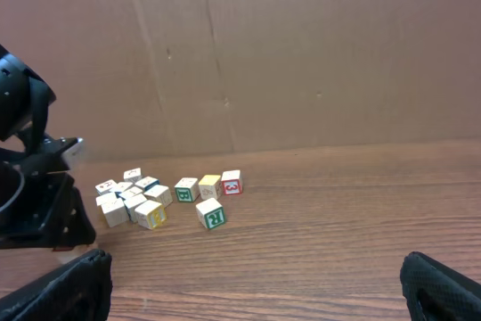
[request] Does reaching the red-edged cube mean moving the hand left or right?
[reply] Left
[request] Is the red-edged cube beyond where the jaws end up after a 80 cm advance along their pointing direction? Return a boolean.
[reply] False
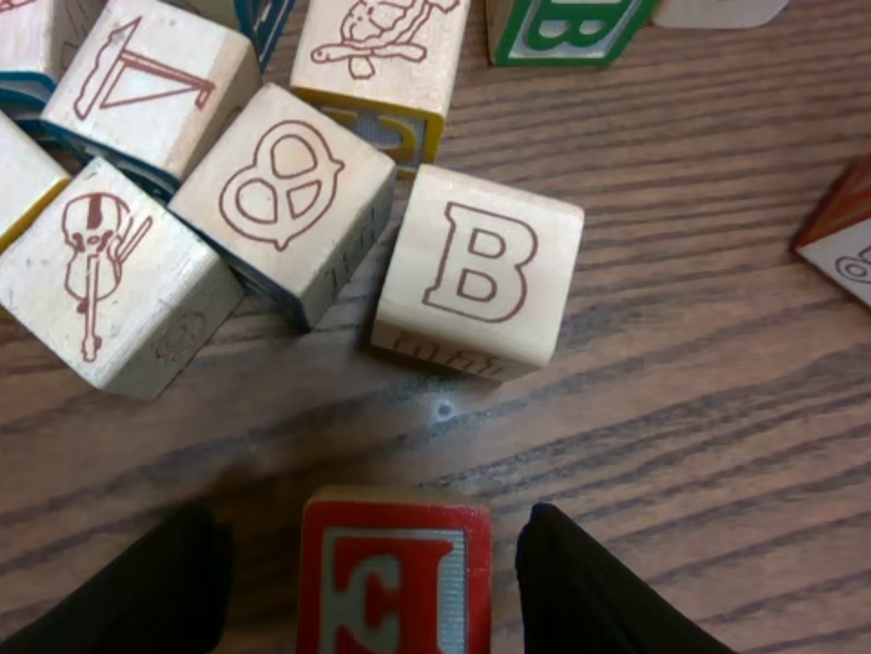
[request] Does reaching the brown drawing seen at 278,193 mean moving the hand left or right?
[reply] Left
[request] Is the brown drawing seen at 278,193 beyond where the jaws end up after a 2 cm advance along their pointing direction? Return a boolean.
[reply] True
